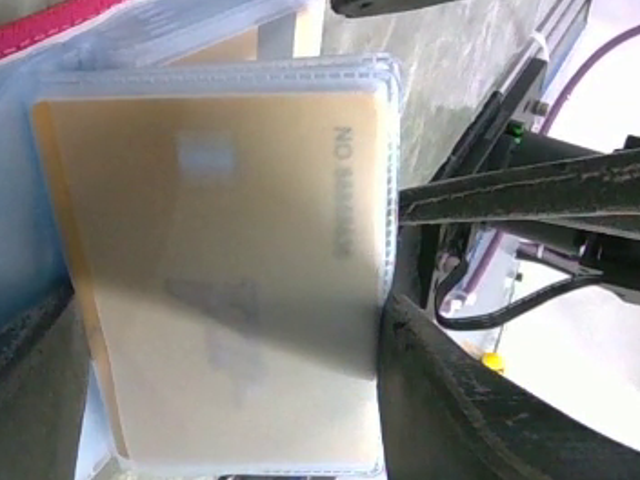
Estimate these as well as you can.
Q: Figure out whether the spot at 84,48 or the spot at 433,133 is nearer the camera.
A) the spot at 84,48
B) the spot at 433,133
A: A
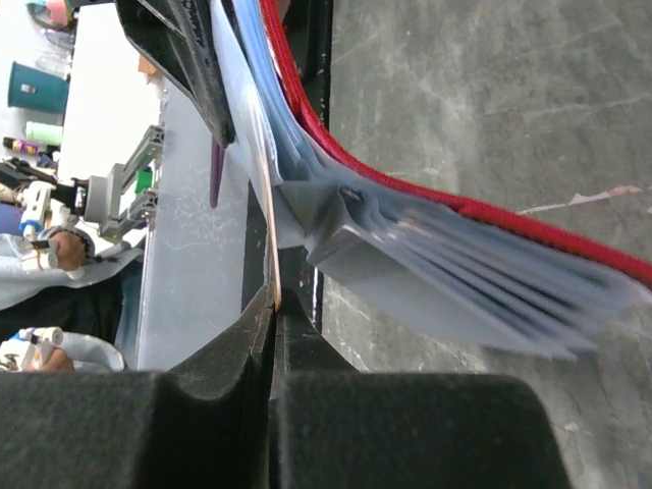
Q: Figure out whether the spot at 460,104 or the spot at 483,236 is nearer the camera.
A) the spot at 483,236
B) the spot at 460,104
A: A
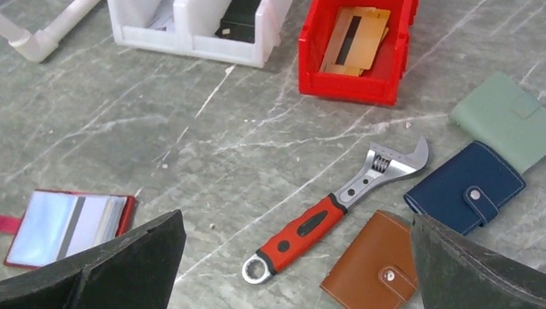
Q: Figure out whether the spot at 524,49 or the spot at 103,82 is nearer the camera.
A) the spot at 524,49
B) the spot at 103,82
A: A
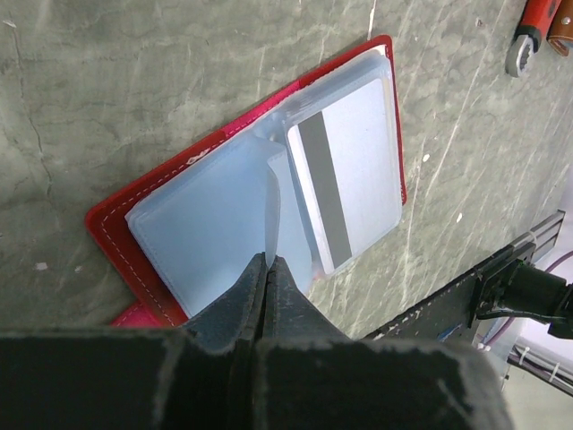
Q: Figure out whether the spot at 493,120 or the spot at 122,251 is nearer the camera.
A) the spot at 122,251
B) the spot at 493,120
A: A
